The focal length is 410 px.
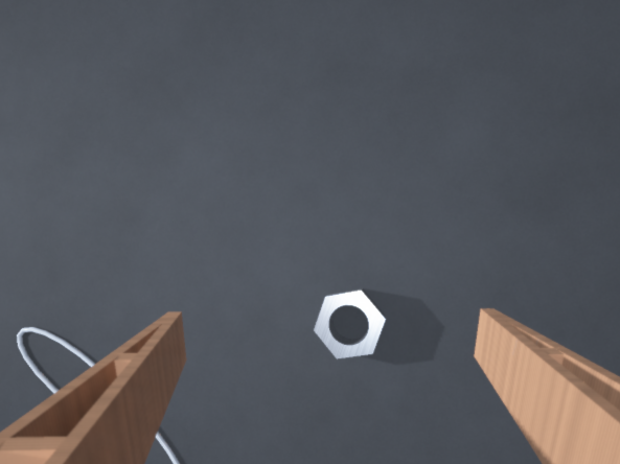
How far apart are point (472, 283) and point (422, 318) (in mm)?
31

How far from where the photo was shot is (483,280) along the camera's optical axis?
209 millimetres

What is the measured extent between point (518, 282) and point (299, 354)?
122mm

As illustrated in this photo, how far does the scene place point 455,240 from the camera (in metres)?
0.214

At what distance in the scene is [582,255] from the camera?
201 millimetres

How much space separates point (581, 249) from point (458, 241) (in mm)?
59

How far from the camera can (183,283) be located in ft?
0.793

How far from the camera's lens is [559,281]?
202mm

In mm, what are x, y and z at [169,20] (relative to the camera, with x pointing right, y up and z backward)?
(-86, 130, -255)

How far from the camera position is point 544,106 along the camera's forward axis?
210 mm

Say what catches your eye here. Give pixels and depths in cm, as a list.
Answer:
- nut [341, 342]: 20.7 cm

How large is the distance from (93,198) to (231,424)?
0.164 m

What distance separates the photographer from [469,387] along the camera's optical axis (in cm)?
20.7

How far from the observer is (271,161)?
9.30 inches

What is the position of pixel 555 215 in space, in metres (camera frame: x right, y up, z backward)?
(0.124, 0.008, -0.205)
